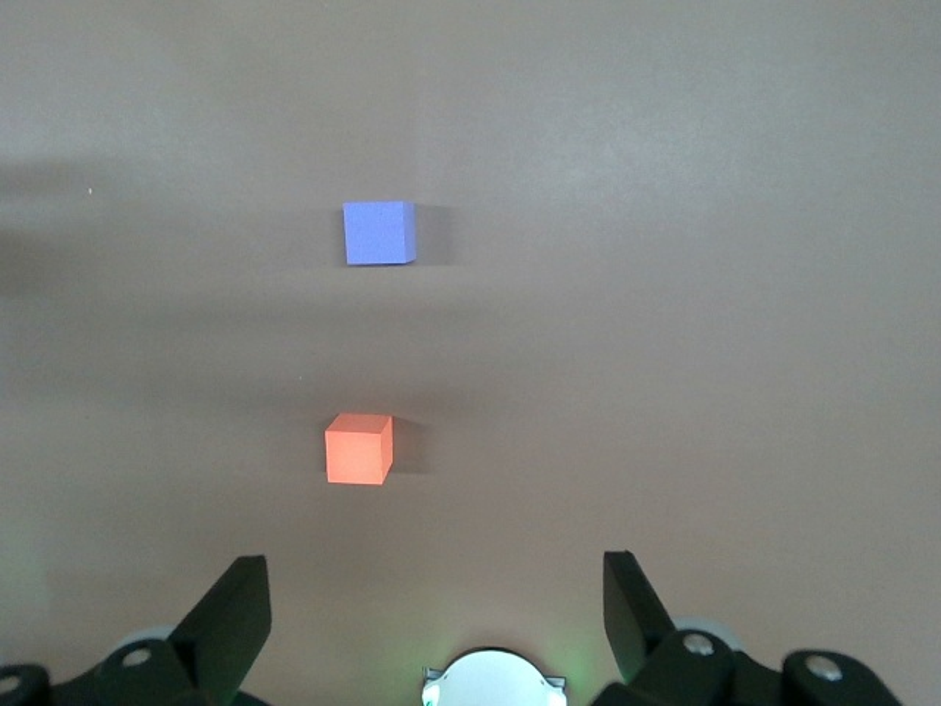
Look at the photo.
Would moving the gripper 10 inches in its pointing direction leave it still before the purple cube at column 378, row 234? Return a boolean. True
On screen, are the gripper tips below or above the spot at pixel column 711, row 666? In the frame, the gripper tips are above the spot at pixel column 711, row 666.
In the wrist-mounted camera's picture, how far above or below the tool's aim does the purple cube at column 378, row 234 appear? The vertical component of the purple cube at column 378, row 234's offset from the gripper axis, in the wrist image, is 5 inches up.
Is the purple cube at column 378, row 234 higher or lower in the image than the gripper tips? The purple cube at column 378, row 234 is higher in the image.
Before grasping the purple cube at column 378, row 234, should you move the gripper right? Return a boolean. False
